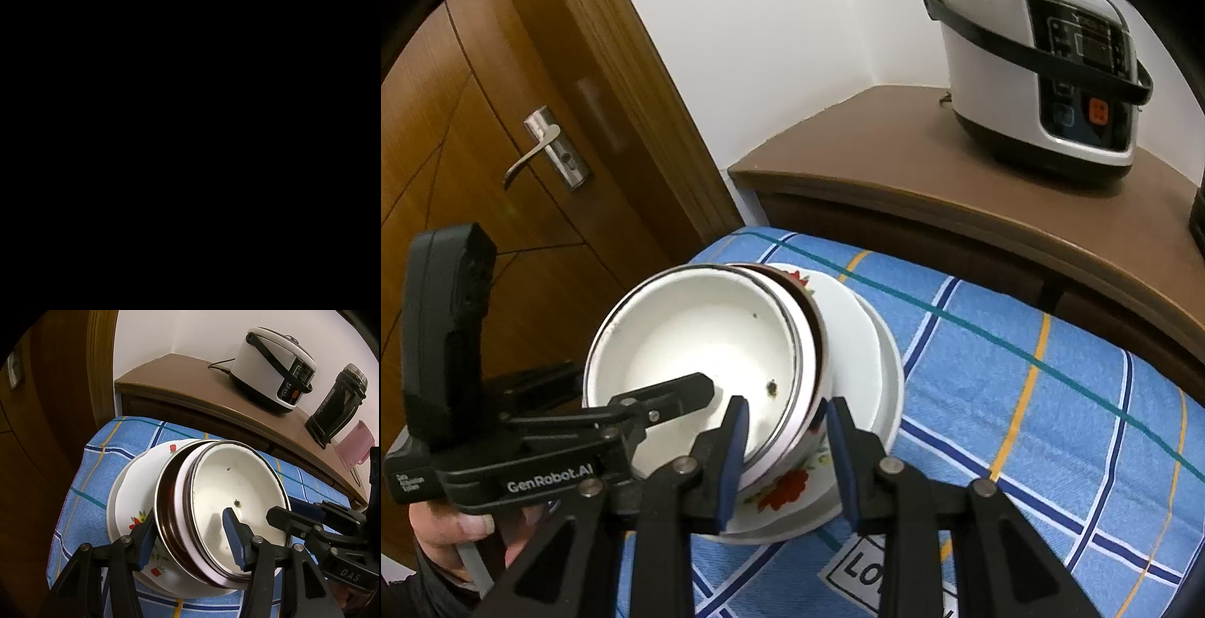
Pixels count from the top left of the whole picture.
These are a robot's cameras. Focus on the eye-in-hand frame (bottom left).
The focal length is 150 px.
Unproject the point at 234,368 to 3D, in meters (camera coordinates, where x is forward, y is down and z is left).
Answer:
(0.286, -0.267, -0.111)

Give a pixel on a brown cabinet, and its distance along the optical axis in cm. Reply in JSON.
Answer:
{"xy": [189, 388], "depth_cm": 25.6}

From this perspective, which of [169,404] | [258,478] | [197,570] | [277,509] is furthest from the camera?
[169,404]

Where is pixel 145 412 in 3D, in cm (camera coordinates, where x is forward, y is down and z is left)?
(28.1, -13.0, 9.8)

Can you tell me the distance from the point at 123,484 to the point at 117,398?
0.233 meters

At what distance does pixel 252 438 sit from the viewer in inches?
11.38

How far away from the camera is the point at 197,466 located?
0.298ft

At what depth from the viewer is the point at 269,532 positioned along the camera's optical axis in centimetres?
12.2

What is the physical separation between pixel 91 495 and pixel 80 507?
21 mm

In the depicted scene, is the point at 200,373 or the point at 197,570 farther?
the point at 200,373

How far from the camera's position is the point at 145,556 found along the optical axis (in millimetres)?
72

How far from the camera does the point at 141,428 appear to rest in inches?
8.58

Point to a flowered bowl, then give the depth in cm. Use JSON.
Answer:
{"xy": [133, 497], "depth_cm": 12.8}

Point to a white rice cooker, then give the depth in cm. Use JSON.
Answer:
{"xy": [275, 378], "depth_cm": 22.3}

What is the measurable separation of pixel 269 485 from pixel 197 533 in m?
0.096

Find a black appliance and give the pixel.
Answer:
[336,402]

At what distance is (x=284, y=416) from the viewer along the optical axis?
0.331 m

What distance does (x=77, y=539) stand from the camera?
0.367ft

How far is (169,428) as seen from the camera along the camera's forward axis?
23.4 centimetres

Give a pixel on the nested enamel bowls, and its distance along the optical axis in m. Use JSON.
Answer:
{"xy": [237, 507], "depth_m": 0.144}

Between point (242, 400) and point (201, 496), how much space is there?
0.273 metres

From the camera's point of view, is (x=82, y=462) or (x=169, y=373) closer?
(x=82, y=462)
